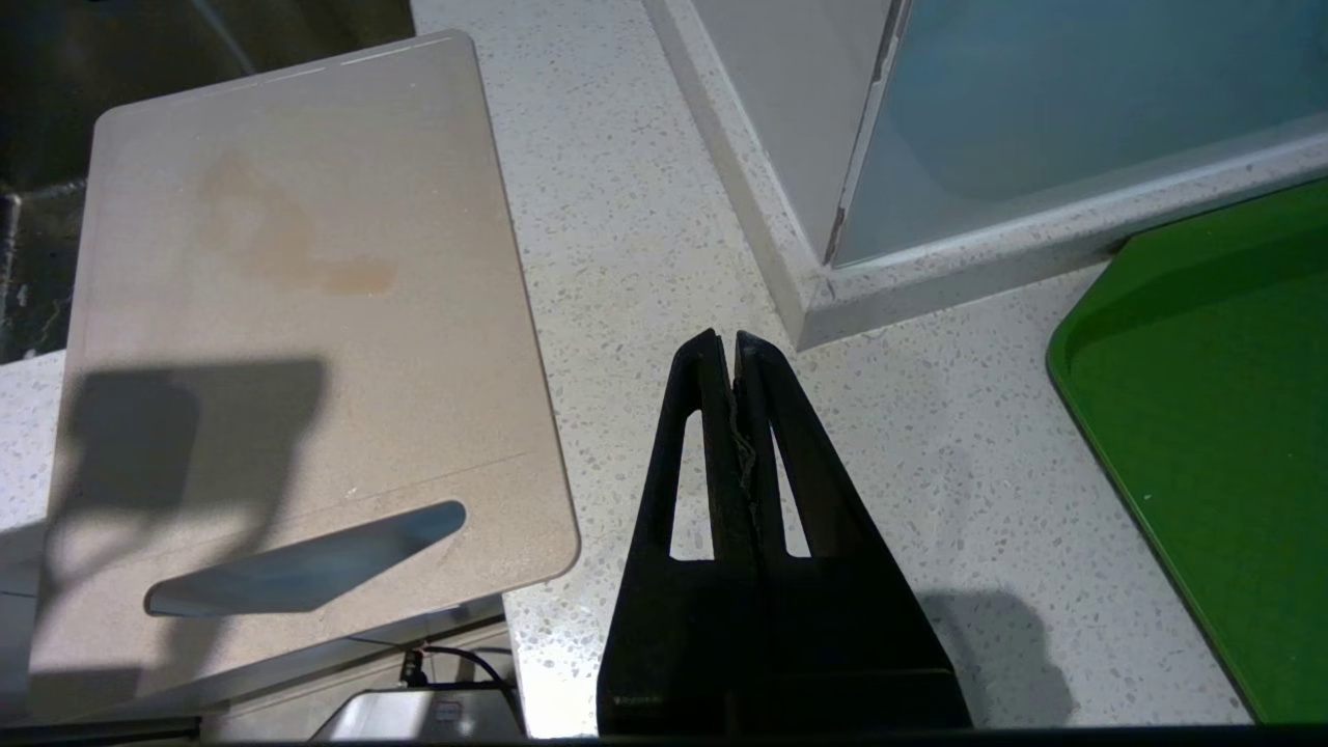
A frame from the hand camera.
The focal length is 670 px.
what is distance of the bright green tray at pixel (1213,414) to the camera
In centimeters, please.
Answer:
About 34.4 centimeters.
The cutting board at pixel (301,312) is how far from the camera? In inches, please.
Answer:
15.7 inches from the camera.
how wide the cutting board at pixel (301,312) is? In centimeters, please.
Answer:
It measures about 27.3 centimeters.
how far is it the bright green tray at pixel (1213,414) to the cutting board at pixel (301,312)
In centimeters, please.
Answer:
Roughly 50.9 centimeters.
